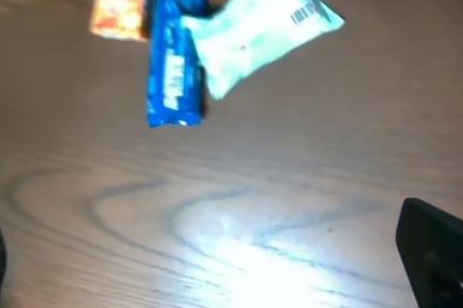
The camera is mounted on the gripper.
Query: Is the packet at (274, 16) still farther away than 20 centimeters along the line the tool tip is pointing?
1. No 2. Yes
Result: 2.
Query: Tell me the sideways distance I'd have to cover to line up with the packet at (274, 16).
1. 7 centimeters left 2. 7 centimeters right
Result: 2.
